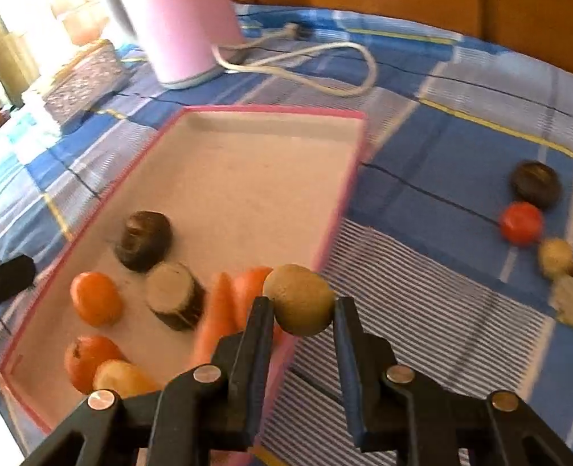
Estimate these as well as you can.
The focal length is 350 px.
far object the potato at (299, 299) vs the point at (557, 368):
the point at (557, 368)
the point at (279, 459) to the potato at (299, 299) straight line:
4.0 inches
the point at (299, 96)/the point at (475, 107) farther from lens:
the point at (299, 96)
estimated 3D distance, the point at (319, 354) to the point at (475, 107):
10.6 inches
the point at (319, 354) depth estimate:
7.3 inches
more distant of the point at (279, 459) / the point at (46, 154):
the point at (46, 154)
the point at (557, 368) / the point at (290, 352) distance:
6.1 inches
the point at (290, 352) camera range:
7.0 inches
